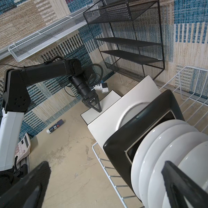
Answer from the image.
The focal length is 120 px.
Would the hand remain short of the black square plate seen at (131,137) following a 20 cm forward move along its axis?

no

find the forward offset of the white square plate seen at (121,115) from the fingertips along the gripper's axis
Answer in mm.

180

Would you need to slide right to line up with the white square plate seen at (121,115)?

yes

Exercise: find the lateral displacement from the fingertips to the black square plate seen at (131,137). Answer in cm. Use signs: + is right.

+5.3

